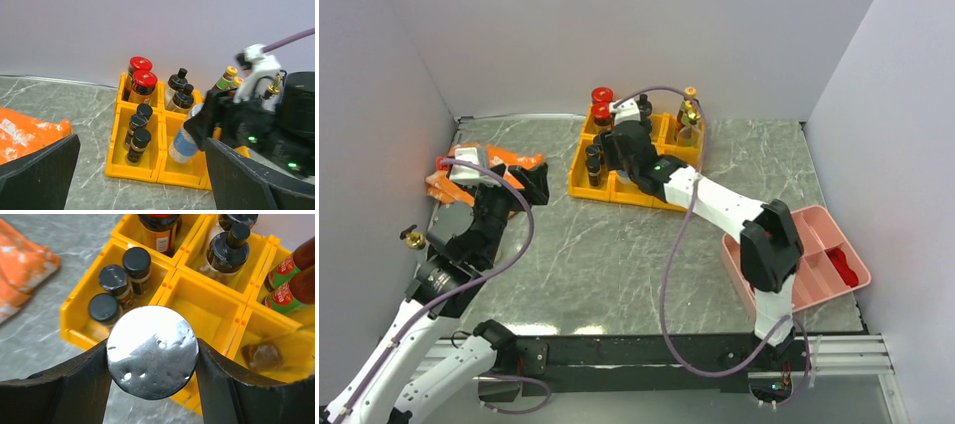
The lateral correction needed for the blue label at (185, 142) is to the right.
The photo places the blue label at (185, 142) at a depth of 0.458 meters.
